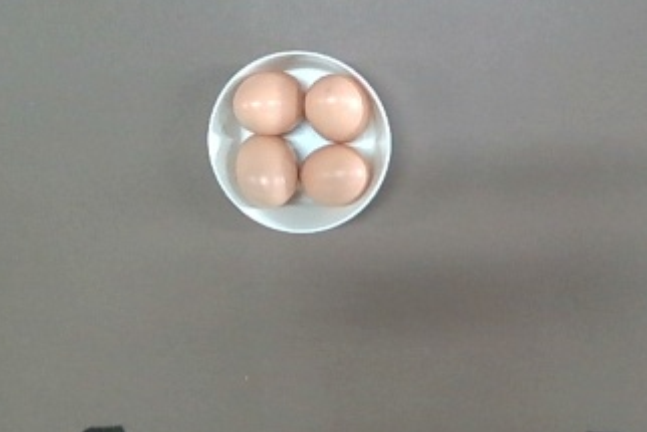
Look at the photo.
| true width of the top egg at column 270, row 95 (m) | 0.043 |
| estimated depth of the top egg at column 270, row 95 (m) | 0.495 |
